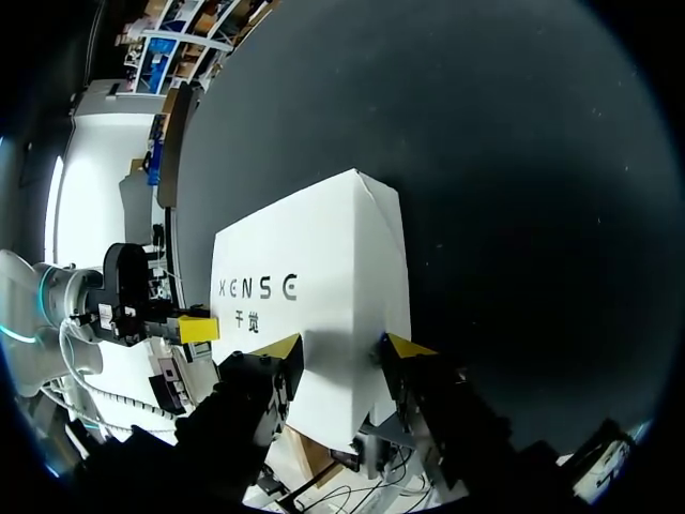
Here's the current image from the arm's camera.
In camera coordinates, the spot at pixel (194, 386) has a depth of 206.3 cm.
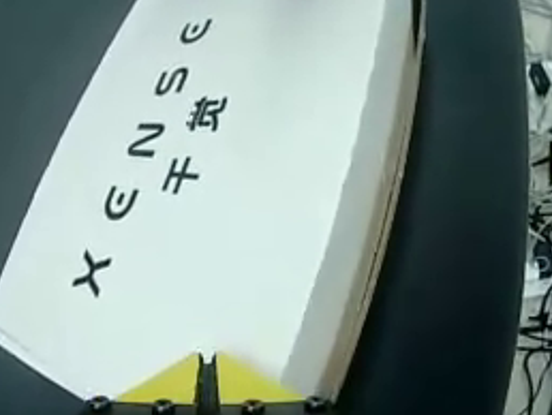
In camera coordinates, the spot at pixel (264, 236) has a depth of 13.1 cm.
